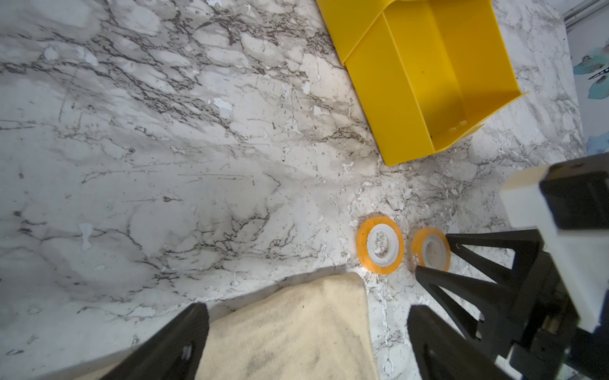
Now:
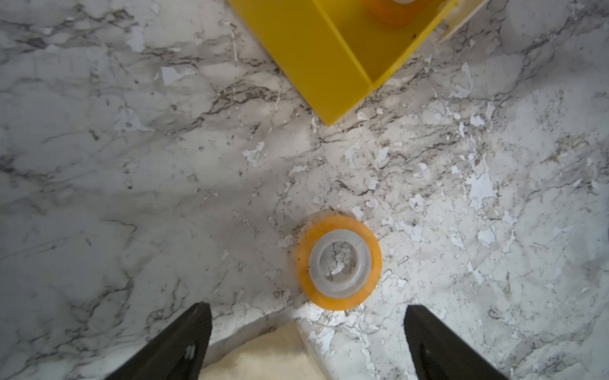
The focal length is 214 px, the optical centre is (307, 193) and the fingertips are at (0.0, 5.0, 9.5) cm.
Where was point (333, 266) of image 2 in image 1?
[375, 248]
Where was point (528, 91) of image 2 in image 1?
[478, 185]
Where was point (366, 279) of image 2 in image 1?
[394, 259]
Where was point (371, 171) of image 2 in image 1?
[402, 199]
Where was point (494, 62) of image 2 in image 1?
[464, 164]
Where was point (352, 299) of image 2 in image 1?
[385, 269]
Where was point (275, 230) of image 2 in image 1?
[349, 214]
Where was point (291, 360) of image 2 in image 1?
[354, 291]
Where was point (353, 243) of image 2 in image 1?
[389, 237]
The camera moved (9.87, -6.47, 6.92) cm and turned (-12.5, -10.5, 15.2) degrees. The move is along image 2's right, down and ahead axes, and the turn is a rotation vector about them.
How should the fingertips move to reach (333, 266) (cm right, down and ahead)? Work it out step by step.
Same point in image 1: (375, 248)
Lens distortion: small
With the camera's turn undone = (375, 248) rotated by (12.5, 10.5, -15.2) degrees = (426, 177)
Shift in x = 426 − 333 = 93 px
Pixels from centre = 426 − 307 = 119 px
Depth = (focal length × move right − pixels from centre × move ahead) / shift = (214 × 9.87 − 119 × 6.92) / 93 = (2112.18 − 823.48) / 93 = 1288.7 / 93 = 13.9 cm
Right of the camera ≈ 1.7 cm
Down from the camera ≈ 4.5 cm
From the fingertips = (right, down, depth) − fingertips = (1.7, 4.5, 13.9) − (0.0, 5.0, 9.5) = (1.7, -0.5, 4.4) cm
Is that point where the fingertips would close? no
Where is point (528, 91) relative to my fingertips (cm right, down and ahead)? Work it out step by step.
Same point in image 1: (478, 185)
Lens distortion: small, but non-square pixels can throw off triangulation
Depth ≈ 17.2 cm
Right of the camera ≈ 17.9 cm
Down from the camera ≈ -7.8 cm
From the fingertips = (right, down, depth) − fingertips = (17.9, -7.8, 17.2) − (0.0, 5.0, 9.5) = (17.9, -12.8, 7.7) cm
Is that point where the fingertips would close? no
